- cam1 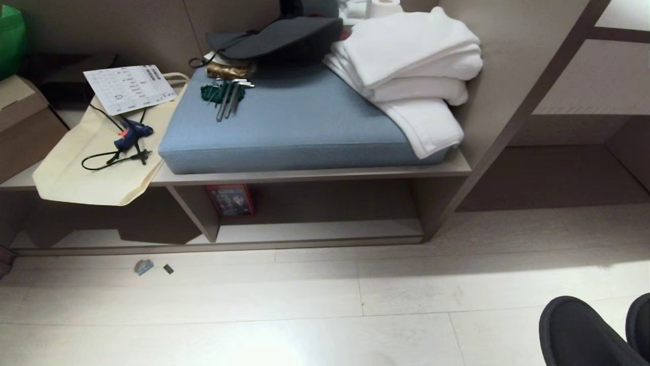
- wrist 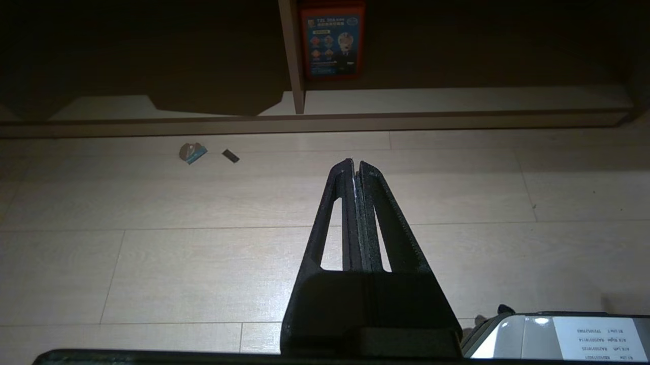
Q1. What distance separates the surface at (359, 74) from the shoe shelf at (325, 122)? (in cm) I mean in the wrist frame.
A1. 15.2 cm

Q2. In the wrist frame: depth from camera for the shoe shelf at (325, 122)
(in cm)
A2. 79.9 cm

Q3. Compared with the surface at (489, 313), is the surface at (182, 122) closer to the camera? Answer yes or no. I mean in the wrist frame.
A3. No

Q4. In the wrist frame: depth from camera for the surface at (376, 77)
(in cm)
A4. 81.8 cm

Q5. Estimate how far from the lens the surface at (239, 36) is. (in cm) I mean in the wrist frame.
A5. 87.2 cm

